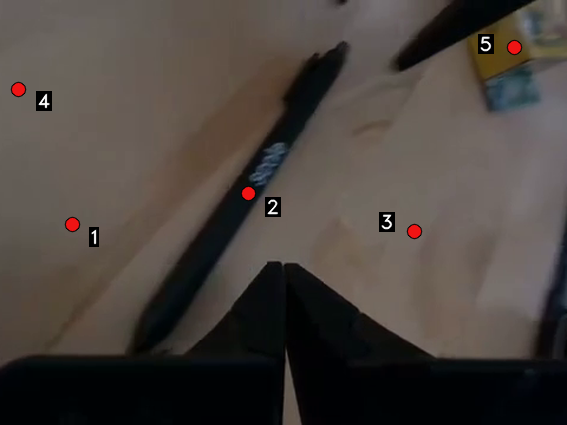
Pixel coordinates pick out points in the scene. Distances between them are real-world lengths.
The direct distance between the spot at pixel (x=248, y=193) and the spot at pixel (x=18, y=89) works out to seven centimetres.
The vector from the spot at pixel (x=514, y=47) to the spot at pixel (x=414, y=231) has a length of thirteen centimetres.
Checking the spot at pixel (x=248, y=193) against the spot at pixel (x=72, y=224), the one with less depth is the spot at pixel (x=72, y=224).
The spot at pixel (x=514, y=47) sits twenty-two centimetres from the camera.
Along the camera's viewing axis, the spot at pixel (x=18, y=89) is ten centimetres out.
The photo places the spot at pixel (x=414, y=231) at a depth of eighteen centimetres.
